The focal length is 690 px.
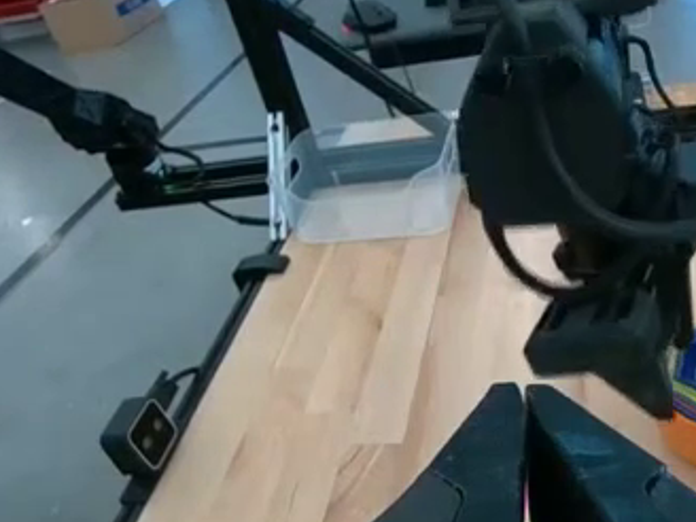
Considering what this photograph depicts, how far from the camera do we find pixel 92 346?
2.34 metres

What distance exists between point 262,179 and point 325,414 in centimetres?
44.2

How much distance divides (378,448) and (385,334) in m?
0.13

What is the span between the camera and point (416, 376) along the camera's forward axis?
0.57 m

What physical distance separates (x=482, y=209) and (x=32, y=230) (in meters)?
3.25

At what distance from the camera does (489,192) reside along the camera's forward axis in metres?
0.25

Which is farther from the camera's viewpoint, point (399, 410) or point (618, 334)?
point (399, 410)

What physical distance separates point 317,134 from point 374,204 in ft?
0.46

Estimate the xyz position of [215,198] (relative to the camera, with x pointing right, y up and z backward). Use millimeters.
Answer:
(-170, 82, -959)

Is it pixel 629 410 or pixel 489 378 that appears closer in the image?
pixel 629 410

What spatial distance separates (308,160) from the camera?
33.92 inches

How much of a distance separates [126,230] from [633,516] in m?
3.06

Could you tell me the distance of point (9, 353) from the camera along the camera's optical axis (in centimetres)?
244.3

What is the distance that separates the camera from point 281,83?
32.52 inches

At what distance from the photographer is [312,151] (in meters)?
0.86

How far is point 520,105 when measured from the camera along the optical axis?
0.23 m

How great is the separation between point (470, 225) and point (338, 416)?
28.0cm

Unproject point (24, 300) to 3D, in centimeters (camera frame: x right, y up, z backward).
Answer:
(-115.4, -14.8, -271.4)

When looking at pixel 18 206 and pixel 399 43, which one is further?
pixel 18 206

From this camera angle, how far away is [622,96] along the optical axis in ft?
0.77

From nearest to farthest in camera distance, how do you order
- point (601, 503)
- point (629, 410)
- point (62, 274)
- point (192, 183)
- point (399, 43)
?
point (601, 503)
point (629, 410)
point (192, 183)
point (399, 43)
point (62, 274)

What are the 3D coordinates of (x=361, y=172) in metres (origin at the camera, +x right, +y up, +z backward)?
(0.021, 0.110, -0.882)

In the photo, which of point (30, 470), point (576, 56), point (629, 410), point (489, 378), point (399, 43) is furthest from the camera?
point (30, 470)
